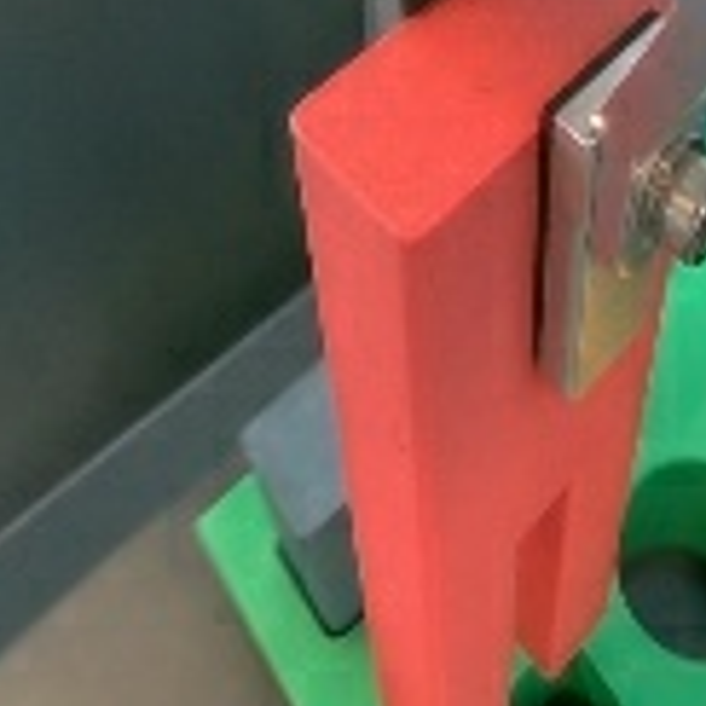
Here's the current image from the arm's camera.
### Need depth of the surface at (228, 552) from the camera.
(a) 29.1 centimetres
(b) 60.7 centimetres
(a)

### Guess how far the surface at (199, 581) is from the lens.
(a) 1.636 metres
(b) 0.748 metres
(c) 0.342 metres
(c)

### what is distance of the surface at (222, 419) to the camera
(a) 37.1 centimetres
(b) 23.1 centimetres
(a)

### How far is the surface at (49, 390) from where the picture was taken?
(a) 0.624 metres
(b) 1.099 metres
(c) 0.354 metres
(c)

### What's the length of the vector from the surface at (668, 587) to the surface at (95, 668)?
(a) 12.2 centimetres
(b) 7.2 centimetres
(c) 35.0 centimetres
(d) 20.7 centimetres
(d)

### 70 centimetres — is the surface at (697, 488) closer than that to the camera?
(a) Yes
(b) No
(a)

